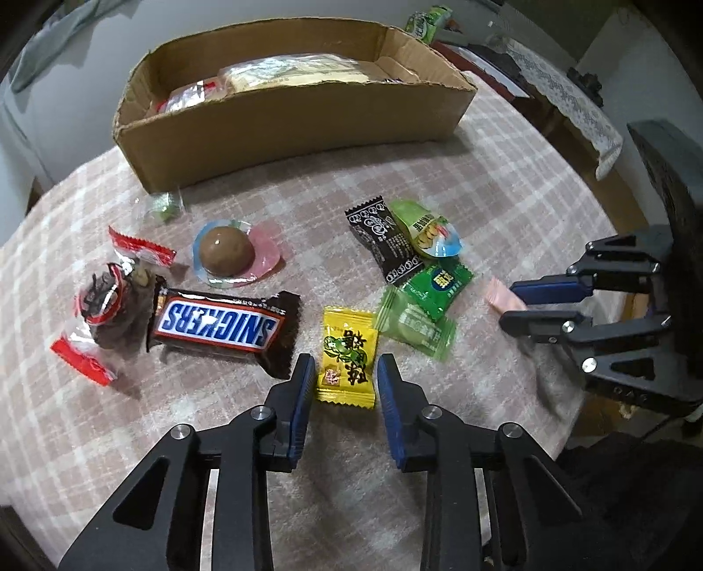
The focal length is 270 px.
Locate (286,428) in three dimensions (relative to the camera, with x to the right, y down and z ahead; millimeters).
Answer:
(-17, 40, 71)

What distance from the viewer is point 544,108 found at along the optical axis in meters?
0.838

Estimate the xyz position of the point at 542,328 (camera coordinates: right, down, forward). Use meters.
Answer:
(0.111, 0.021, 0.123)

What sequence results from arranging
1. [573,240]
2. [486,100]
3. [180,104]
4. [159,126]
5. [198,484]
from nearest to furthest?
[198,484]
[159,126]
[180,104]
[573,240]
[486,100]

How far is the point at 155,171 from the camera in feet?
0.396

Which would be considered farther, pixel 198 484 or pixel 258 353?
pixel 258 353

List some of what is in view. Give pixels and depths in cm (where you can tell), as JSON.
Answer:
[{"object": "green jelly cup", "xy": [433, 229], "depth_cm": 14.4}, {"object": "yellow candy packet", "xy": [348, 354], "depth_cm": 12.5}, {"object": "black packet", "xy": [387, 240], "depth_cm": 14.8}, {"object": "red-wrapped snack", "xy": [106, 308]}, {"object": "small clear candy", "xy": [163, 207]}, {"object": "chocolate ball cup", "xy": [229, 253], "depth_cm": 12.7}]

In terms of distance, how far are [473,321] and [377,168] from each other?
0.408 feet

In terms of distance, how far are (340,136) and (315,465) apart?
0.199 m

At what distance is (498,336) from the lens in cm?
15.0

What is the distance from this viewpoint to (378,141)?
0.606ft

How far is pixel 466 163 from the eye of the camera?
0.205m

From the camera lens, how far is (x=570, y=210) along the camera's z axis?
221 millimetres

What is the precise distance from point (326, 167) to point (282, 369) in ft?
0.438

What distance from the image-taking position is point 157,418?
103 millimetres

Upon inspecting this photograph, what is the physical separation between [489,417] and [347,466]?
0.087 m

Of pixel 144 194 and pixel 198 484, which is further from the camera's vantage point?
pixel 144 194

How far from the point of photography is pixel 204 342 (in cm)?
10.6
